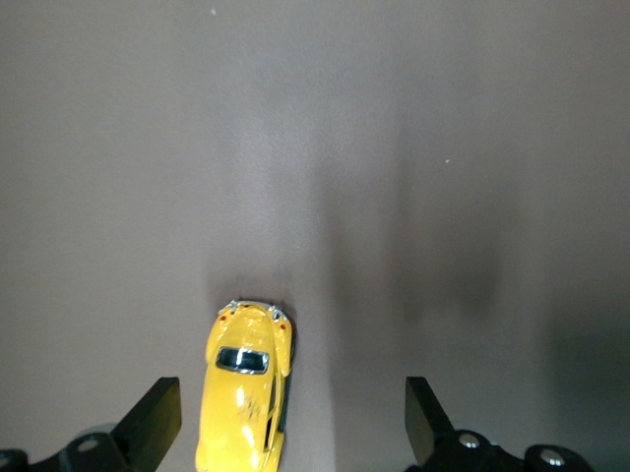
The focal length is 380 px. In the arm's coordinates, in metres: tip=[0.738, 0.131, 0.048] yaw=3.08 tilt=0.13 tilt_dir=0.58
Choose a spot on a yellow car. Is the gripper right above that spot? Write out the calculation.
Yellow car: at (250, 348)
Going straight down, the gripper lands at: (309, 332)
Error right in the image ≈ -0.026 m
Error up in the image ≈ 0.004 m
Image right, in the arm's axes = (cos(yaw), sin(yaw)) = (cos(3.08), sin(3.08)) = (-0.998, 0.062)
Image up, in the arm's axes = (-sin(yaw), cos(yaw)) = (-0.062, -0.998)
Move = error right · image right + error up · image up = -0.026 · (-0.998, 0.062) + 0.004 · (-0.062, -0.998) = (0.026, -0.006) m
Goal = tip + move = (0.738, 0.131) + (0.026, -0.006) = (0.764, 0.125) m
Distance to move = √(0.026² + (-0.006)²) = 0.027 m
Lined up (within 0.02 m)? 0.027 ≥ 0.02, so no
